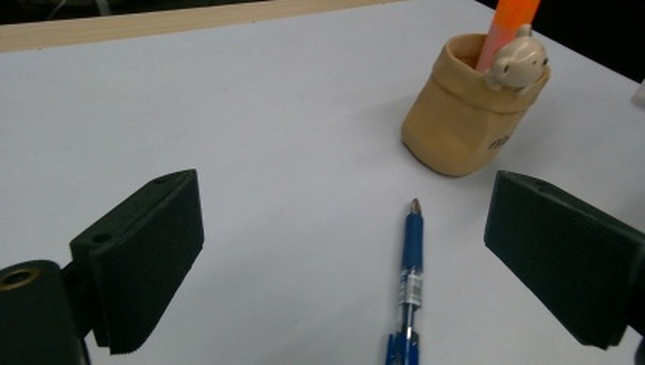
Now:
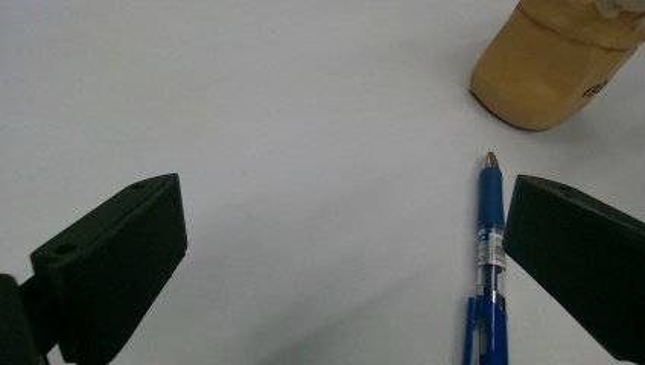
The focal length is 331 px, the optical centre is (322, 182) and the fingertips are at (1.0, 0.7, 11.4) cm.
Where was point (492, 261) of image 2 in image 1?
[410, 300]
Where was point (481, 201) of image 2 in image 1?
[405, 244]
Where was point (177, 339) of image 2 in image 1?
out of view
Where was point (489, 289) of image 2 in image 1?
[405, 326]
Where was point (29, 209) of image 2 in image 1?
out of view
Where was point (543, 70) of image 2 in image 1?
[454, 128]
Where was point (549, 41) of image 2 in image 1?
[456, 105]
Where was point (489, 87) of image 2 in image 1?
[415, 139]
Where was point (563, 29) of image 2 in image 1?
[464, 96]
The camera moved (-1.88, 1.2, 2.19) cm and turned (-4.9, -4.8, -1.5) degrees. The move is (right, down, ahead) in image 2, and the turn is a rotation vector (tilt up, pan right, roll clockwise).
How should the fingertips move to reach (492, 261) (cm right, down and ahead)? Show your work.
In image 1: (410, 300)
Lens distortion: small
Corrected for the turn = (410, 300) rotated by (4.9, 4.8, 1.5) degrees = (435, 274)
Shift in x = 435 - 492 = -57 px
Pixels from centre = 435 - 322 = 113 px
Depth = (focal length * move right - pixels from centre * move ahead) / shift = (331 * (-1.88) - 113 * 2.19) / (-57) = (-622.28 - 247.47) / (-57) = -869.75 / (-57) = 15.3 cm
Right of the camera = (x - centre x) * depth / focal length = (492 - 322) * 15.3 / 331 = 7.9 cm
Down from the camera = (y - centre y) * depth / focal length = (261 - 182) * 15.3 / 331 = 3.7 cm
From the fingertips = (right, down, depth) - fingertips = (7.9, 3.7, 15.3) - (1.0, 0.7, 11.4) = (6.9, 3.0, 3.9) cm
Between the fingers? no
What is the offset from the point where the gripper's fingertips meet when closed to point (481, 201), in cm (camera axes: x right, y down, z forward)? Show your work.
In image 1: (405, 244)
Lens distortion: small
Corrected for the turn = (405, 244) rotated by (4.9, 4.8, 1.5) degrees = (433, 219)
Shift in x = 433 - 481 = -48 px
Pixels from centre = 433 - 322 = 111 px
Depth = (focal length * move right - pixels from centre * move ahead) / shift = (331 * (-1.88) - 111 * 2.19) / (-48) = (-622.28 - 243.09) / (-48) = -865.37 / (-48) = 18.0 cm
Right of the camera = (x - centre x) * depth / focal length = (481 - 322) * 18.0 / 331 = 8.6 cm
Down from the camera = (y - centre y) * depth / focal length = (201 - 182) * 18.0 / 331 = 1.0 cm
From the fingertips = (right, down, depth) - fingertips = (8.6, 1.0, 18.0) - (1.0, 0.7, 11.4) = (7.6, 0.3, 6.6) cm
Between the fingers? no
